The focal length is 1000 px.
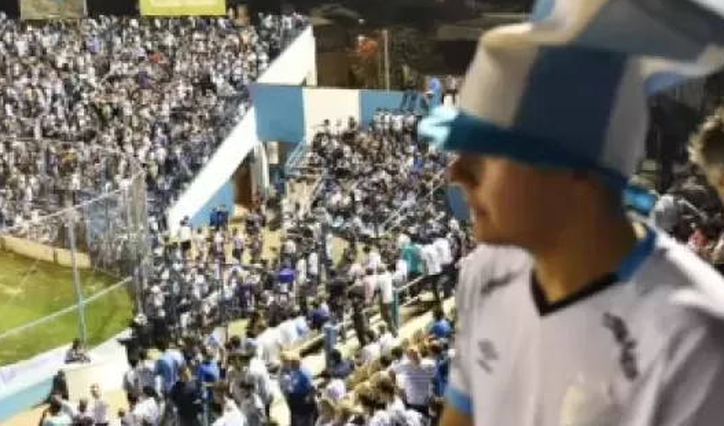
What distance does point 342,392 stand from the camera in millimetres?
9610

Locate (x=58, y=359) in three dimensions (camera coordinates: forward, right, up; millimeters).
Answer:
(15867, -4876, -2349)

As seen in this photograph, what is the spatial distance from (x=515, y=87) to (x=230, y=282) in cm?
1546

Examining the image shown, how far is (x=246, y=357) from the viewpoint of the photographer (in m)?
10.9

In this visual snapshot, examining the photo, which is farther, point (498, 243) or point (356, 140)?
point (356, 140)

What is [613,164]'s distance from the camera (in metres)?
1.49

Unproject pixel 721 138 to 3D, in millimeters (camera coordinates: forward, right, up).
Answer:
(2670, 949, 199)

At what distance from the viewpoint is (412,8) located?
40297 millimetres

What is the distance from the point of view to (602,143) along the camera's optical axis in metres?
1.47

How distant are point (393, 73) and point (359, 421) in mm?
26457

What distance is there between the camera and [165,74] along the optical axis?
101ft

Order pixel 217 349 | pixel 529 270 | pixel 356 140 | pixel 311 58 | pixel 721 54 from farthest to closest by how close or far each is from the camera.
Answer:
pixel 311 58 > pixel 356 140 > pixel 217 349 > pixel 529 270 > pixel 721 54

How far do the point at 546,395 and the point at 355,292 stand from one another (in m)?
12.3

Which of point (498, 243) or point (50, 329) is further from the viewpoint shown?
point (50, 329)

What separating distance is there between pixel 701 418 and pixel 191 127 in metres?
25.5

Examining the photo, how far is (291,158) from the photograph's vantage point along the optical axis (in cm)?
2597

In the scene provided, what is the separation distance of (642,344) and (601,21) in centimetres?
45

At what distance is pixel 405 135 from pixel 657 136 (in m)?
7.55

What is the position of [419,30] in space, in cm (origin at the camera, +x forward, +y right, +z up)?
(3732, 216, 685)

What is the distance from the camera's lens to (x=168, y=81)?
3030 centimetres

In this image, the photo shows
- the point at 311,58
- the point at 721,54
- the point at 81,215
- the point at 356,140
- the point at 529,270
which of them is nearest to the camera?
the point at 721,54

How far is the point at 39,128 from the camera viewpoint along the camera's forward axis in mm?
28021

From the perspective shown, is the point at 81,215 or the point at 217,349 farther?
the point at 81,215
